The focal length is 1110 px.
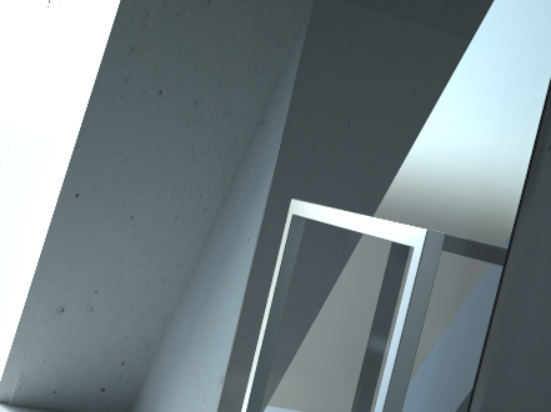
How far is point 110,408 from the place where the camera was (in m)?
3.67

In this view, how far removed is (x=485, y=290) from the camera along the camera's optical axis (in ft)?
5.30

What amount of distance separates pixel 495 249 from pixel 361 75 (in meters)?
0.78

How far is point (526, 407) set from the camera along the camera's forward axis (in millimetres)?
3009

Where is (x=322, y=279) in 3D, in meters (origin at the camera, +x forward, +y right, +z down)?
(2.25, 0.10, 0.15)

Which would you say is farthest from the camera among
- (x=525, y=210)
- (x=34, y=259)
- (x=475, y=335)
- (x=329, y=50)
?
(x=34, y=259)

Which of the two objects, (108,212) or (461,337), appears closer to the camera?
(461,337)

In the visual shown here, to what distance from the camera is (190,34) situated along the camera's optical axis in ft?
9.15

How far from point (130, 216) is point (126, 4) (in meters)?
0.67

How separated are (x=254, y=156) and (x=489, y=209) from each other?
1333 millimetres

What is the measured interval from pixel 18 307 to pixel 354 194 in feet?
5.37

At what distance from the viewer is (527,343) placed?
2.99m

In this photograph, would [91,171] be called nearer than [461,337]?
No

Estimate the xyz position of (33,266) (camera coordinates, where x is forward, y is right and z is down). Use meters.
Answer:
(3.31, -0.72, 0.18)

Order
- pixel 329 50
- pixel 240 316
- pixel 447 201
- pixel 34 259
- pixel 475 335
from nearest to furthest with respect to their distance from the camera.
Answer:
1. pixel 475 335
2. pixel 447 201
3. pixel 329 50
4. pixel 240 316
5. pixel 34 259

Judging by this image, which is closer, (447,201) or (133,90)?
(447,201)

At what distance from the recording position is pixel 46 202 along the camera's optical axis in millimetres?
3318

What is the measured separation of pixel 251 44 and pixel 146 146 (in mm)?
414

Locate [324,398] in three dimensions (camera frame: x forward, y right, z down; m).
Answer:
(2.10, 0.09, 0.37)

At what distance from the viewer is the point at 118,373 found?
3564 mm

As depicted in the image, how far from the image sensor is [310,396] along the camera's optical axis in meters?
2.18

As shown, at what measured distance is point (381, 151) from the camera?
211cm

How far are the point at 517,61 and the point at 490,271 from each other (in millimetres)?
324
